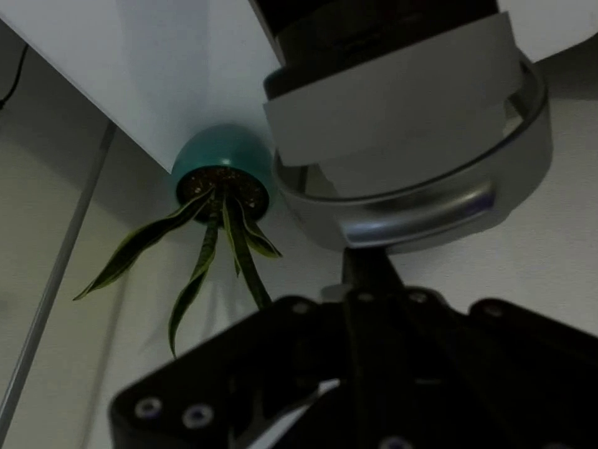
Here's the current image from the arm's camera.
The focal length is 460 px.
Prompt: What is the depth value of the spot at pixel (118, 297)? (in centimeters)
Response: 117.1

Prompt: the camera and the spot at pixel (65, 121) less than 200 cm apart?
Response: yes

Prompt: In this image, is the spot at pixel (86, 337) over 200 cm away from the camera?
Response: no

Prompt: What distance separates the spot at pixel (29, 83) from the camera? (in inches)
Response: 44.4

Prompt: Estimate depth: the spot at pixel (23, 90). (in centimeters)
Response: 110.7

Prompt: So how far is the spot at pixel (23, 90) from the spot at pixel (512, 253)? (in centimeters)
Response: 114.0

